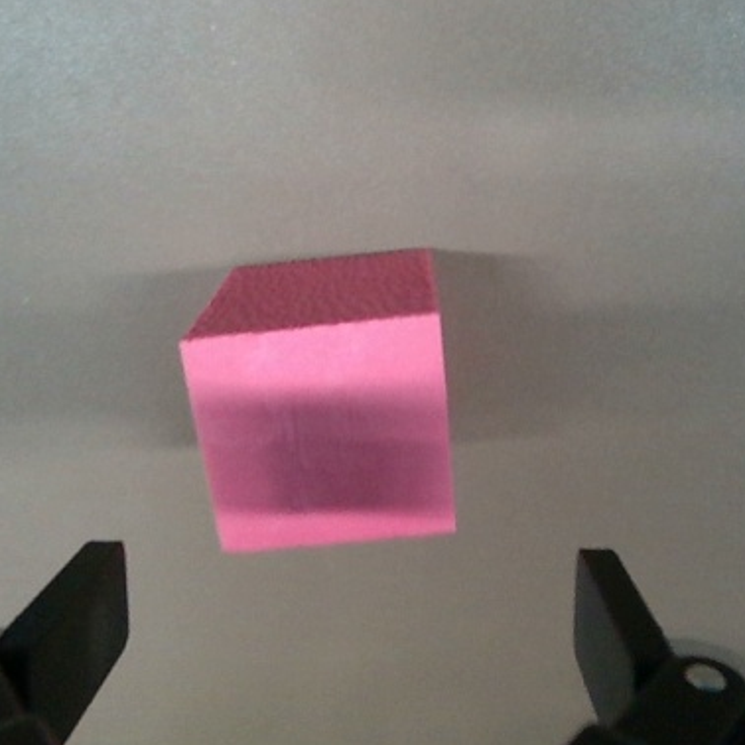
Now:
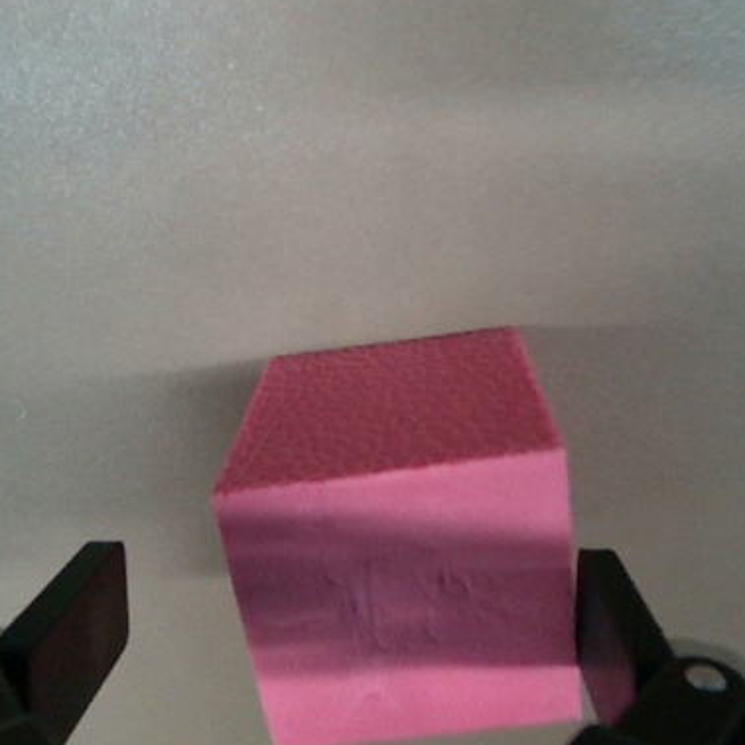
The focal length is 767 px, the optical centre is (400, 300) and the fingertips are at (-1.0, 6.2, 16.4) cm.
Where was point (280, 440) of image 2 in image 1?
[234, 312]
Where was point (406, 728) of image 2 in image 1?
[324, 536]
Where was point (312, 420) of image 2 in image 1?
[259, 301]
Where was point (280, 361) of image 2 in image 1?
[239, 269]
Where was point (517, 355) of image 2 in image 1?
[422, 264]
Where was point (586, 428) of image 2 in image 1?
[480, 338]
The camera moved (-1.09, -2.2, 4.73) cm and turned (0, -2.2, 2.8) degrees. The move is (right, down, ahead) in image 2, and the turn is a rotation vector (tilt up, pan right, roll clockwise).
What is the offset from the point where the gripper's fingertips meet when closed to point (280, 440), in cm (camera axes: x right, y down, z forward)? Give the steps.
Match in image 1: (234, 312)
Lens distortion: small
With the camera's turn undone = (234, 312) rotated by (0, 2.2, -2.8) degrees = (265, 319)
Parallax in y = 319 - 440 = -121 px
Pixels from centre = 319 - 300 = 19 px
Depth = (focal length × move down - pixels from centre × move ahead) / parallax = (767 × (-2.2) - 19 × 4.73) / (-121) = (-1687.4 - 89.87) / (-121) = -1777.27 / (-121) = 14.7 cm
Right of the camera = (x - centre x) × depth / focal length = (280 - 400) × 14.7 / 767 = -2.3 cm
Down from the camera = (y - centre y) × depth / focal length = (440 - 300) × 14.7 / 767 = 2.7 cm
From the fingertips = (right, down, depth) - fingertips = (-2.3, 2.7, 14.7) - (-1.0, 6.2, 16.4) = (-1.3, -3.5, -1.7) cm
Is that point where the fingertips would close? no
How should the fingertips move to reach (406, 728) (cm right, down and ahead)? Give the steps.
Match in image 1: (324, 536)
Lens distortion: small
With the camera's turn undone = (324, 536) rotated by (0, 2.2, -2.8) degrees = (365, 538)
Parallax in y = 538 - 728 = -190 px
Pixels from centre = 538 - 300 = 238 px
Depth = (focal length × move down - pixels from centre × move ahead) / parallax = (767 × (-2.2) - 238 × 4.73) / (-190) = (-1687.4 - 1125.74) / (-190) = -2813.14 / (-190) = 14.8 cm
Right of the camera = (x - centre x) × depth / focal length = (406 - 400) × 14.8 / 767 = 0.1 cm
Down from the camera = (y - centre y) × depth / focal length = (728 - 300) × 14.8 / 767 = 8.3 cm
From the fingertips = (right, down, depth) - fingertips = (0.1, 8.3, 14.8) - (-1.0, 6.2, 16.4) = (1.1, 2.1, -1.6) cm
Is that point where the fingertips would close? no
